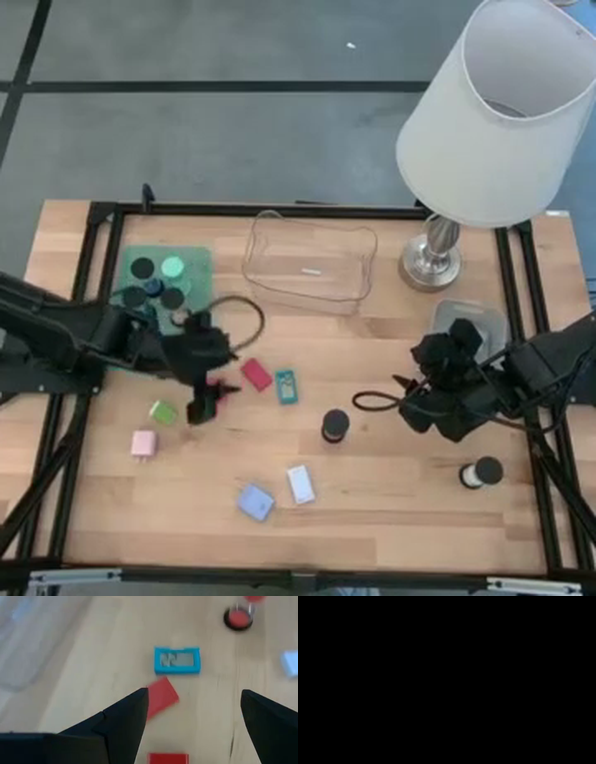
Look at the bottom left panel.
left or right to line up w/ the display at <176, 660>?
Left
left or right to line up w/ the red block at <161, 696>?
Left
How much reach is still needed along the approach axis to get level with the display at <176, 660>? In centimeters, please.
~15.2cm
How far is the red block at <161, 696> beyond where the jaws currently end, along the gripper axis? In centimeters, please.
~11.3cm
